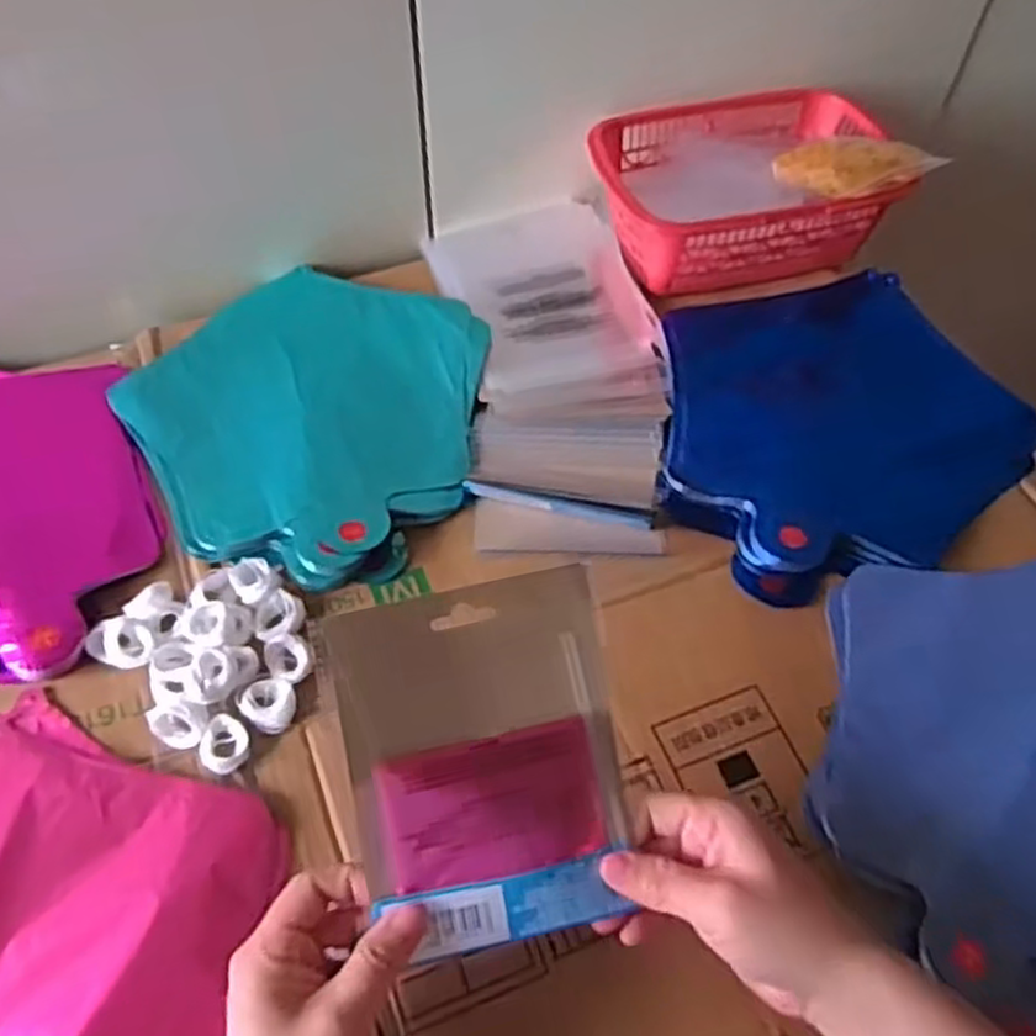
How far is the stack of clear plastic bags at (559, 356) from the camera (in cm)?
65.5
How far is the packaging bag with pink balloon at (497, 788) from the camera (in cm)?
39.8
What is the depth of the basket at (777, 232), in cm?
70.5
